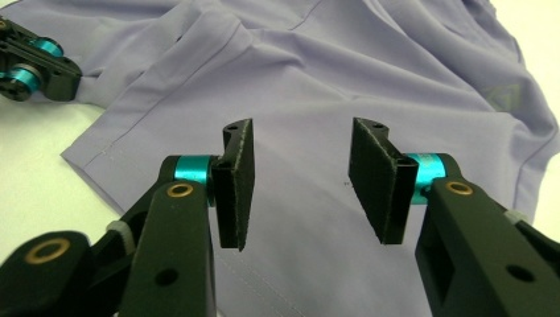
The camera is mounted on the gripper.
Question: Is the spot at (386, 172) more distant from the camera than 0.17 meters? Return a boolean.
Answer: false

Question: Work out which of the spot at (155, 68) and the spot at (559, 197) is closer to the camera.
Answer: the spot at (559, 197)

Question: At what distance from the camera does the spot at (140, 86) appear? Roughly is fine.
Answer: 0.20 meters

Question: is the spot at (521, 123) closer than 0.3 meters to the camera
Return a boolean.
Answer: true

Question: What's the 3D distance the spot at (386, 172) to the spot at (155, 68)? Roughly is fine.
Answer: 0.18 meters

Question: For this image, determine the depth of the spot at (415, 206). Roughly is fine.
Answer: 0.15 meters

